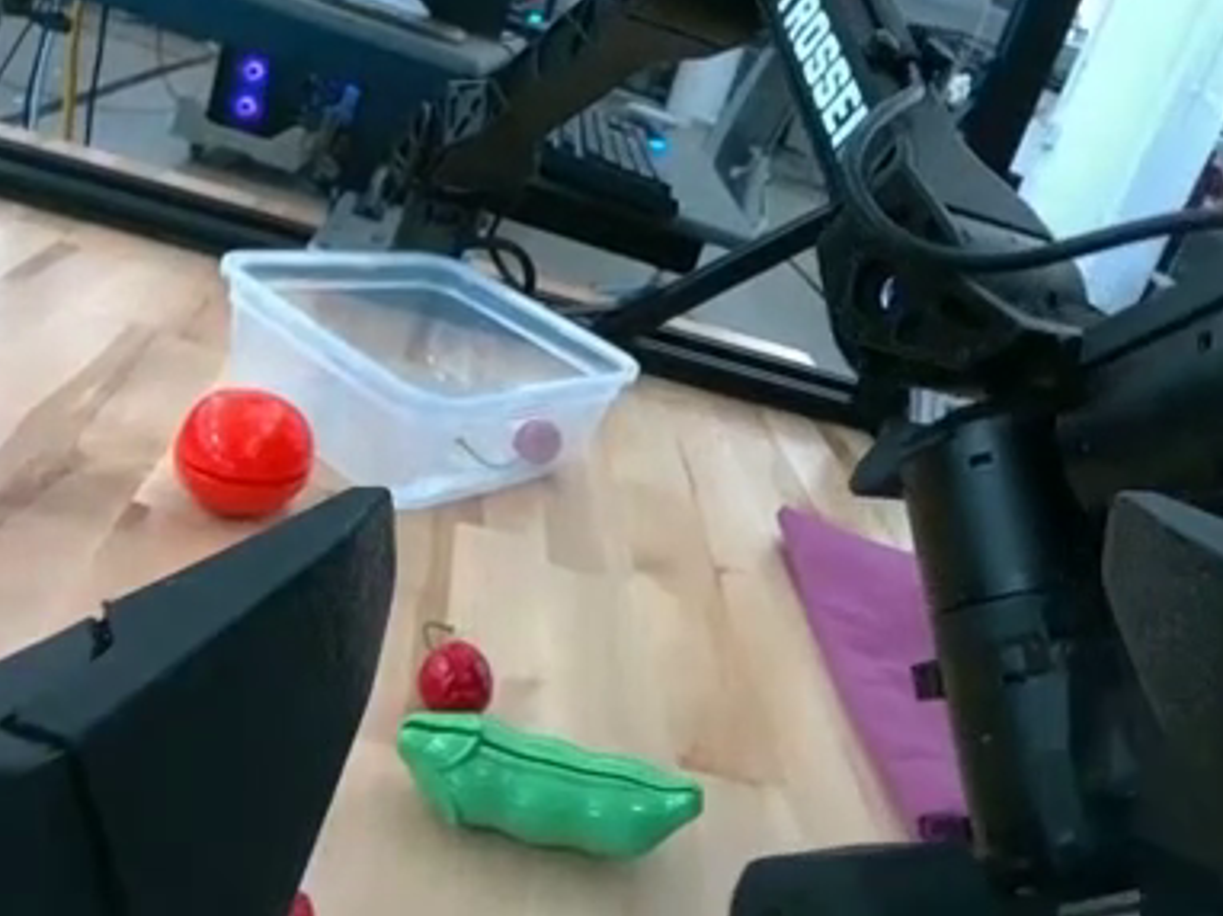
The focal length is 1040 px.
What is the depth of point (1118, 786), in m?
0.232
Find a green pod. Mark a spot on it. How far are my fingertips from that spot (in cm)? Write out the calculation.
Where the fingertips would meet: pixel (758, 534), depth ≈ 11.0 cm
Green pod: pixel (549, 783), depth ≈ 31.6 cm
Ahead = object depth − fingertip depth = 31.6 − 11.0 = 20.6 cm
Right of the fingertips ≈ -4.5 cm
Down from the fingertips ≈ 11.2 cm
Distance = √(ahead² + right² + down²) = √(20.6² + (-4.5)² + 11.2²) = 23.9 cm
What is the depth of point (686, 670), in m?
0.450
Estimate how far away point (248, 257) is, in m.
0.549
